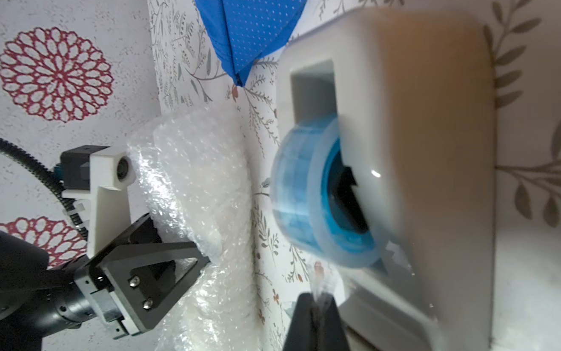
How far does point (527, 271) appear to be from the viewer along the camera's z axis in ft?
0.274

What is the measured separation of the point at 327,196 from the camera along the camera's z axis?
7.8cm

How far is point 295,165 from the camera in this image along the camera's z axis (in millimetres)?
81

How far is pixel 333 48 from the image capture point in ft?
0.237

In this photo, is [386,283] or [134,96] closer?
[386,283]

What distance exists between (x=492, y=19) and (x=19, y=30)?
756 millimetres

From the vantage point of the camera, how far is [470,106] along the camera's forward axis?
76mm

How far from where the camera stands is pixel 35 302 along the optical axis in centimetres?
28.9

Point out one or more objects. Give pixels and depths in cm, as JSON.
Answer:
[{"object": "bubble wrap", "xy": [203, 182], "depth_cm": 21.6}, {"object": "blue roll", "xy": [309, 199], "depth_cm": 7.7}, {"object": "white tape dispenser", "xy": [419, 164], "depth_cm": 7.0}]

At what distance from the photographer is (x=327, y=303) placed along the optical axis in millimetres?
89

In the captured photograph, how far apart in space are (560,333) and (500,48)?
0.270ft

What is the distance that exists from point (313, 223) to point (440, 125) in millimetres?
42

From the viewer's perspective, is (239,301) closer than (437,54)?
No

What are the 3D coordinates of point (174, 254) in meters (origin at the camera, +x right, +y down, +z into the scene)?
(-0.084, 0.059, 0.252)

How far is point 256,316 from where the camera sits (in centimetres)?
30.4

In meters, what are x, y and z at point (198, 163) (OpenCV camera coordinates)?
(-0.056, -0.009, 0.212)

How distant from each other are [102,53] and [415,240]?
73.6 centimetres

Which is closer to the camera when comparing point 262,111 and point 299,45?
point 299,45
